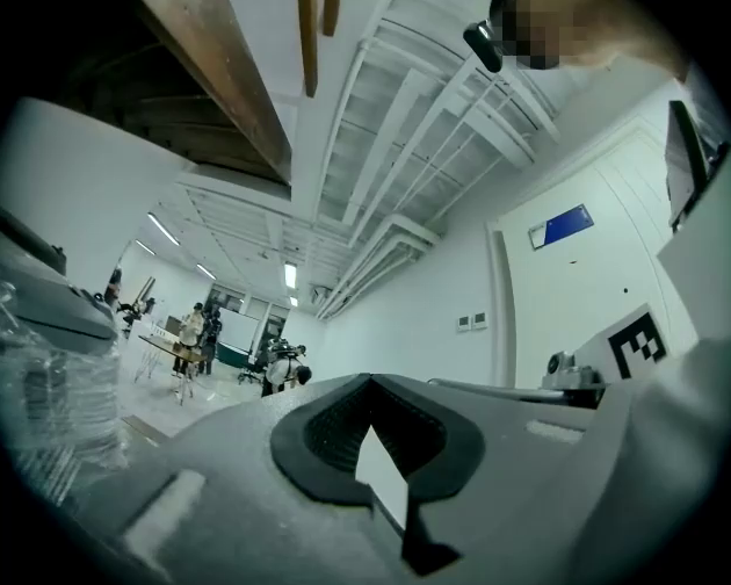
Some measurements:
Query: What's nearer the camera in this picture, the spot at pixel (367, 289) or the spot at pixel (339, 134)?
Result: The spot at pixel (339, 134) is the nearer one.
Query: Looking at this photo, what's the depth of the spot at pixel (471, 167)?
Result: 98.6 centimeters.
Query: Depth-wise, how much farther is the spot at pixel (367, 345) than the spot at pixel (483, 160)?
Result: Looks like 126.1 centimeters.
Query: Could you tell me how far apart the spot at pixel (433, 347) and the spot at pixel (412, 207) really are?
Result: About 121.9 centimeters.
